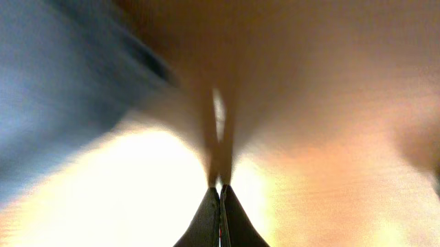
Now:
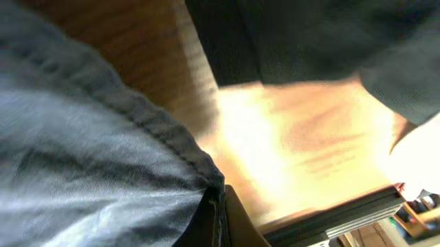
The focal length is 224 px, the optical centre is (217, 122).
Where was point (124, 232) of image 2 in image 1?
out of view
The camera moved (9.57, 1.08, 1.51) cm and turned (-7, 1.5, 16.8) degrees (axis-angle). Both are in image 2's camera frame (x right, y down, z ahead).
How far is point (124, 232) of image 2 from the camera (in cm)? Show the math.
Same point in image 1: out of view, so can't triangulate
Depth ≈ 15.2 cm
